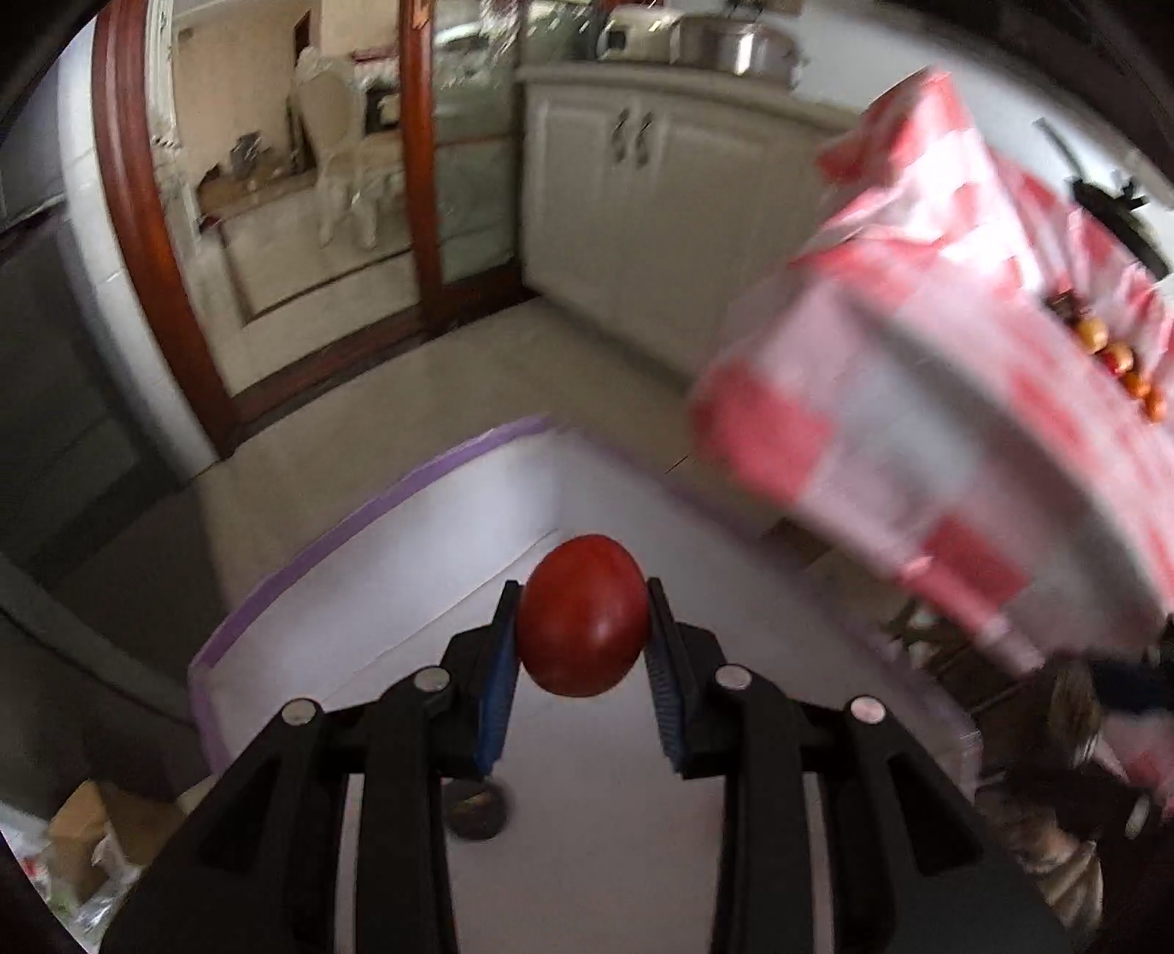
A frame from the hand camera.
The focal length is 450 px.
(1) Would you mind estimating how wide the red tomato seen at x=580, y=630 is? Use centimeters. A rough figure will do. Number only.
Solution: 3
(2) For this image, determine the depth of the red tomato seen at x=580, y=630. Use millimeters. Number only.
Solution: 96
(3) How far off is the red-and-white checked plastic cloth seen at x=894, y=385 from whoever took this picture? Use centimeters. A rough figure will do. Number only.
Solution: 14
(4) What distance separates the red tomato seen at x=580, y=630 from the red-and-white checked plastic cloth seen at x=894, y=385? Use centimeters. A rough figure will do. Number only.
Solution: 14
